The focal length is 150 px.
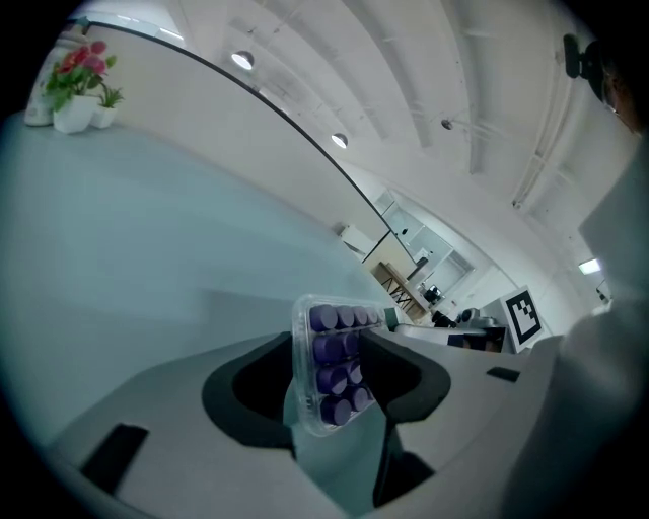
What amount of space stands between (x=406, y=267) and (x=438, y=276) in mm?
3803

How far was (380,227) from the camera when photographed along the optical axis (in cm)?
103.1

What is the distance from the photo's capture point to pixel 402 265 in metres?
1.838

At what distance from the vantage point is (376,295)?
1.520 ft

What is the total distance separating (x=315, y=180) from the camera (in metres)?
0.579

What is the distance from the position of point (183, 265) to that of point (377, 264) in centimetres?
142.4

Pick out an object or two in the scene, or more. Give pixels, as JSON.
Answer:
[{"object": "calculator", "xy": [332, 366]}]

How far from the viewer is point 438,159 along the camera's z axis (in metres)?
2.950

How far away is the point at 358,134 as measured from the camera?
14.512 feet

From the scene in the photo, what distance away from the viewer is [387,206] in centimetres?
514.8

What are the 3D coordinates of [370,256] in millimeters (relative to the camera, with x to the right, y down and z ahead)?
(370, -3, 1227)

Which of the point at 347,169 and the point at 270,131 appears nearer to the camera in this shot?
the point at 270,131

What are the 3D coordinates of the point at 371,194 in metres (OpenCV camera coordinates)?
(1.349, -1.855, 4.202)

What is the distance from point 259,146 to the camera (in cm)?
39.8

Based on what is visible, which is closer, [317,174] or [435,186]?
[317,174]

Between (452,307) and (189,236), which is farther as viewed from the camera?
(452,307)

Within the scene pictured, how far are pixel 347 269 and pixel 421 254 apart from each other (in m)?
5.045

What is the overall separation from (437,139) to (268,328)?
458.1 cm
